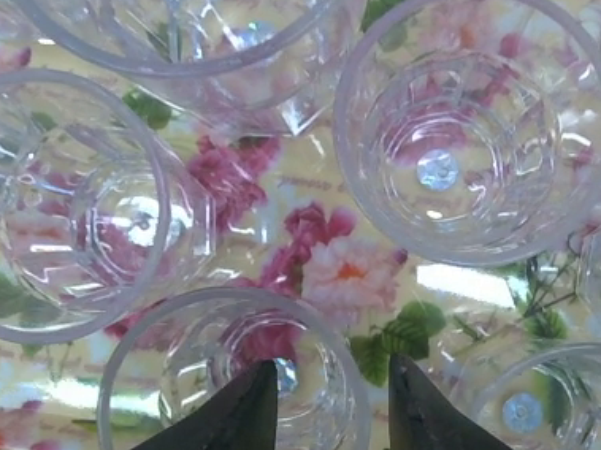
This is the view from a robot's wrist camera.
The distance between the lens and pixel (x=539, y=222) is 20.2 centimeters.
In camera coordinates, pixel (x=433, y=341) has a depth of 20.5 centimeters.
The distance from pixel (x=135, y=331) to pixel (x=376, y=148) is 10.4 centimeters.
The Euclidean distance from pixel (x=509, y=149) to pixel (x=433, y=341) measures 6.9 centimeters.
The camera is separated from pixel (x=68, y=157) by 22.6 centimeters.
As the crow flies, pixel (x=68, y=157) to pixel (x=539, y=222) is 16.2 centimeters.
